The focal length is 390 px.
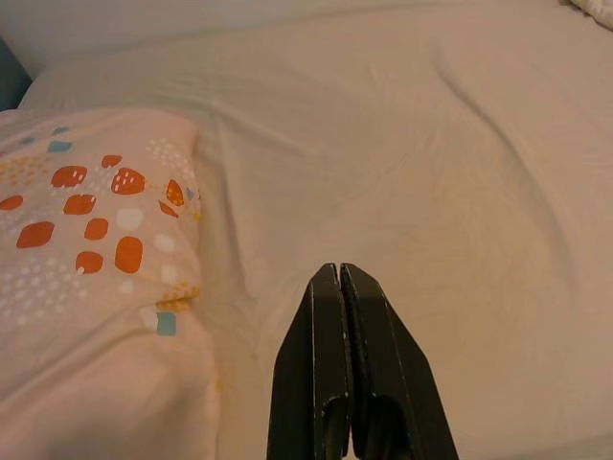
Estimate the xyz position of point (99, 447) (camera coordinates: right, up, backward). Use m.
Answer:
(-0.142, -0.153, -0.264)

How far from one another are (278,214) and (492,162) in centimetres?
31.2

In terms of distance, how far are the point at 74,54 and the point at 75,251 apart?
2.347ft

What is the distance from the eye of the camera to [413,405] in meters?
0.066

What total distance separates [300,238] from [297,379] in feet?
1.432

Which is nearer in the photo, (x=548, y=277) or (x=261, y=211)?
(x=548, y=277)

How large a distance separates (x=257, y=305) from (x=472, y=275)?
0.252 metres

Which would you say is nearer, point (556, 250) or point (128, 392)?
point (128, 392)

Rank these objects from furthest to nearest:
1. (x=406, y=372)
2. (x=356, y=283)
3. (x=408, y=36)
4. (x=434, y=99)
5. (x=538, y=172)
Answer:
(x=408, y=36) → (x=434, y=99) → (x=538, y=172) → (x=356, y=283) → (x=406, y=372)

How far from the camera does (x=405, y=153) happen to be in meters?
0.574

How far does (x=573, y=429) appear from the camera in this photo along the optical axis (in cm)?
36.3

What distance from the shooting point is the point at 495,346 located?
402 mm

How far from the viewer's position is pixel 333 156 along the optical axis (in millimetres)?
589

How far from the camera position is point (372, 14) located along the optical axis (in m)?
0.858

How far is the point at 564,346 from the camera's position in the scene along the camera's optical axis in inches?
15.68

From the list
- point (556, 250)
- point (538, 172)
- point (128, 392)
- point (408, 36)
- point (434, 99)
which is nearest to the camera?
point (128, 392)

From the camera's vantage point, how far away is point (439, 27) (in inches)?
31.95

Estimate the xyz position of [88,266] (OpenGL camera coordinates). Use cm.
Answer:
(-19.0, -3.8, -33.6)

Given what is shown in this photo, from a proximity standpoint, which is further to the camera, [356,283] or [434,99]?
[434,99]

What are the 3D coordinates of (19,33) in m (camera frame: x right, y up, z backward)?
(-0.593, 0.394, -0.805)

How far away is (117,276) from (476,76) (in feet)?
2.177

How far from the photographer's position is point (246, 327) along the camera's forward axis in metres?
0.438

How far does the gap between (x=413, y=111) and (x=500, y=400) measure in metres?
0.440
